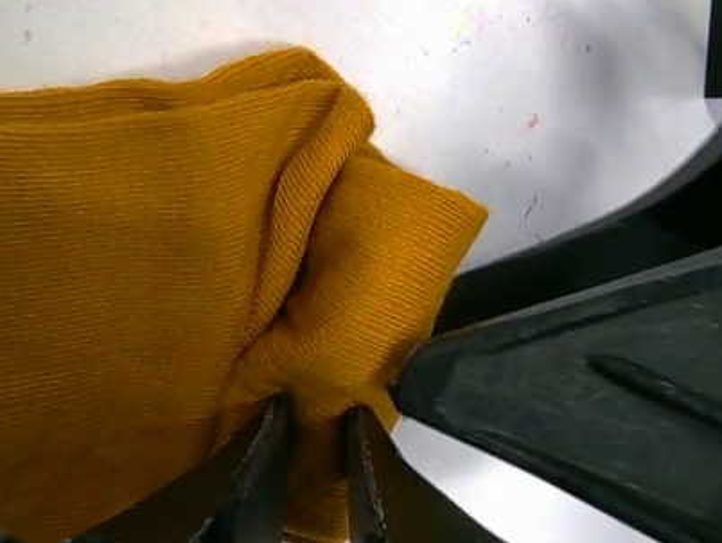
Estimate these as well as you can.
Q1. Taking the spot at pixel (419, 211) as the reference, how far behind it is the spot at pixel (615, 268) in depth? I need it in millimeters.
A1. 33mm.

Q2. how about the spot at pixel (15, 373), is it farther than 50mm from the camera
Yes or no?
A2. Yes.

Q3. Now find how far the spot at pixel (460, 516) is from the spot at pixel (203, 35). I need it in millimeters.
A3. 102mm.

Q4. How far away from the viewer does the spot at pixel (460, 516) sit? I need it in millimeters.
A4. 85mm.

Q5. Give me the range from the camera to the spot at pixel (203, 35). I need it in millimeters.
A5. 138mm.

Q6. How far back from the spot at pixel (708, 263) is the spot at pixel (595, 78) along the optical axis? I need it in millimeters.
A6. 137mm.

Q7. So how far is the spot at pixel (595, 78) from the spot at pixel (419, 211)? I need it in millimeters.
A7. 143mm.

